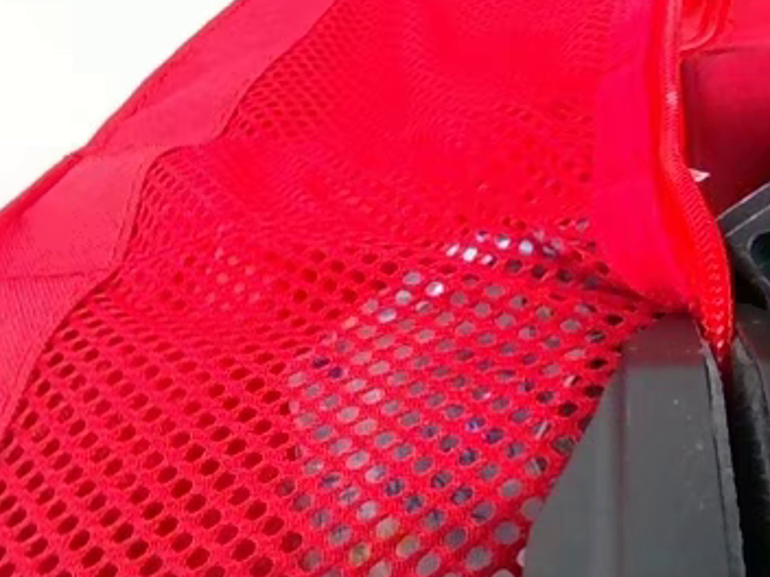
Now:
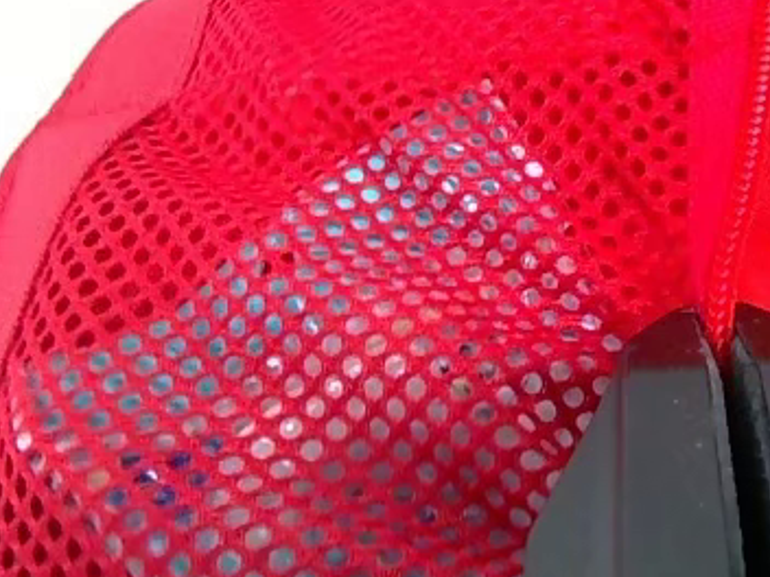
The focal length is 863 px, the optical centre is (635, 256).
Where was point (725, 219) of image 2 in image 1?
moved
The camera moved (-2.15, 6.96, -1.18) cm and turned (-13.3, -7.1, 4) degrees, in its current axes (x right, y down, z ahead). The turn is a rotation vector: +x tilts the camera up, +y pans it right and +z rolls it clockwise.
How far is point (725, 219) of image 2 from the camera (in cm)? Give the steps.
Same point in image 1: it moved, so can't triangulate
Depth ≈ 9.8 cm
